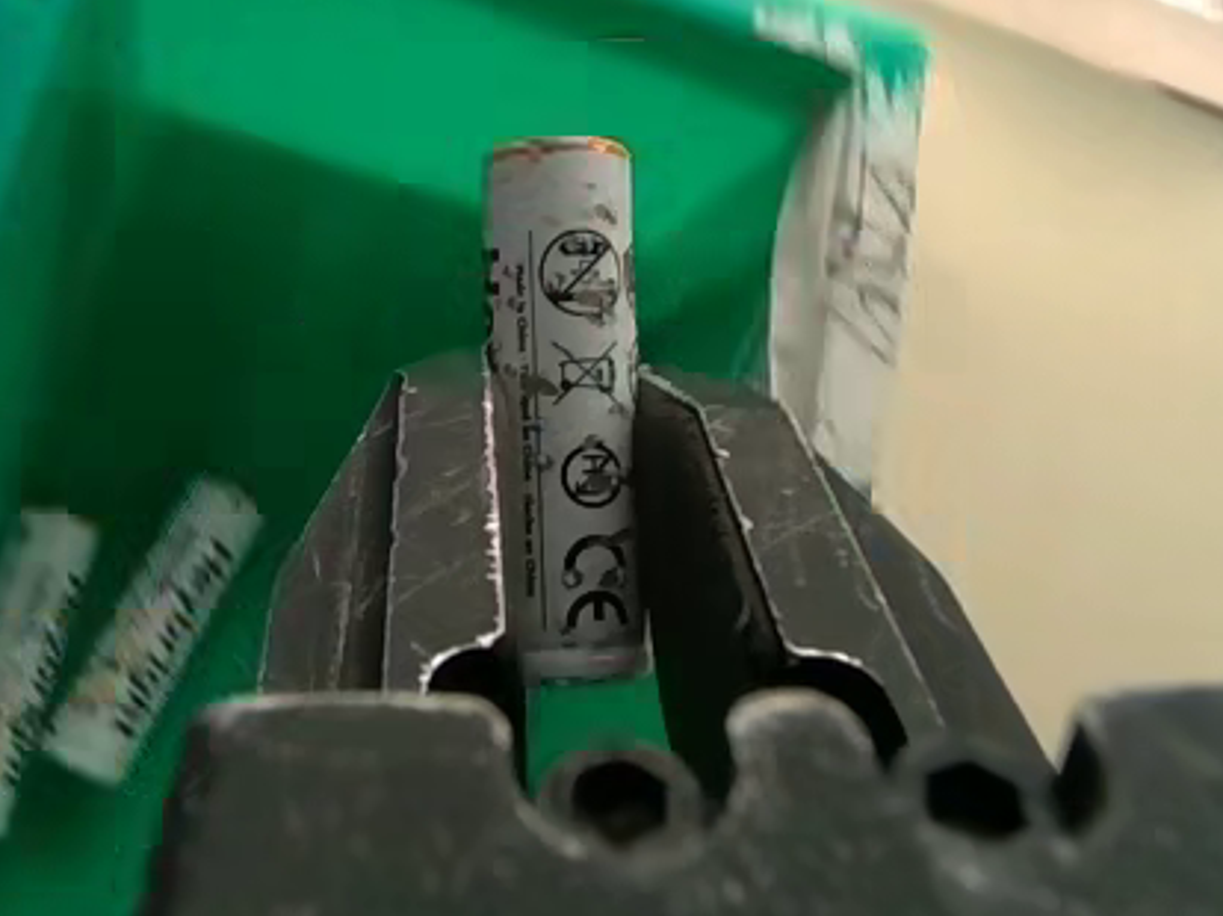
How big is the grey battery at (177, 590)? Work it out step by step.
Actual size ≈ 5.2 cm
Endpoints: (77, 769), (235, 488)
Size in pixels = √((235 − 77)² + (769 − 488)²) = 322 px
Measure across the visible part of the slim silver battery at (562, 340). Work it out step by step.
Actual size ≈ 4.7 cm
Endpoints: (555, 141), (574, 678)
Size in pixels = √((574 − 555)² + (678 − 141)²) = 537 px
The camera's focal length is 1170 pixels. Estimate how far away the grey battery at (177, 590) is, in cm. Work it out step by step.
Distance from the camera = focal length × actual size ÷ size in pixels = 1170 × 5.2 ÷ 322 = 18.9 cm
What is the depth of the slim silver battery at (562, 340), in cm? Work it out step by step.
Distance from the camera = focal length × actual size ÷ size in pixels = 1170 × 4.7 ÷ 537 = 10.2 cm
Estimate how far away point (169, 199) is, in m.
0.209
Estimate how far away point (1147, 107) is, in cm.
29.2
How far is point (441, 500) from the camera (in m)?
0.074
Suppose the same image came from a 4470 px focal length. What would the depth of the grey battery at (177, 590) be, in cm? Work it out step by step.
Distance from the camera = focal length × actual size ÷ size in pixels = 4470 × 5.2 ÷ 322 = 72.2 cm
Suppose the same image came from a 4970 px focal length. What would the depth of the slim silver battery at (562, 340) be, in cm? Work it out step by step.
Distance from the camera = focal length × actual size ÷ size in pixels = 4970 × 4.7 ÷ 537 = 43.5 cm
